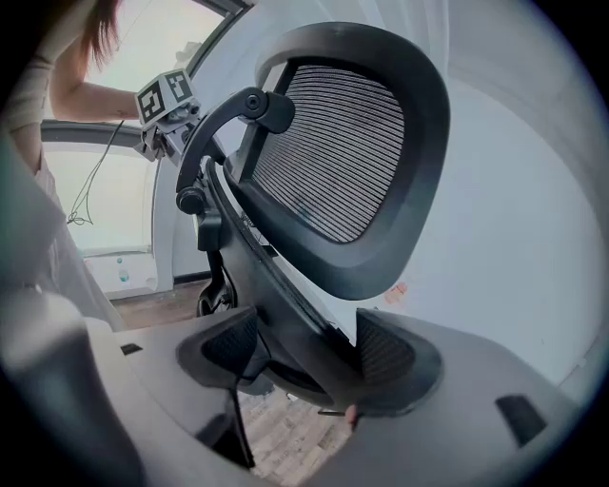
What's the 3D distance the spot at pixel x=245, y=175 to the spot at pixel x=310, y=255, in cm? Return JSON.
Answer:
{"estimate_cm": 12.9}
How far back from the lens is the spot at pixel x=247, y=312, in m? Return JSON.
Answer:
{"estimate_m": 0.075}
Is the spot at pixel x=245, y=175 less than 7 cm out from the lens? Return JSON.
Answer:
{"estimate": false}
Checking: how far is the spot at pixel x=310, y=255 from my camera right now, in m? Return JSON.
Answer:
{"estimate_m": 0.101}
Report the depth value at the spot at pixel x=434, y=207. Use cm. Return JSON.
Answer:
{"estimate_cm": 67.1}
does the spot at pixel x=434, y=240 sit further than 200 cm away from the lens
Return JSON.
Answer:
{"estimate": false}
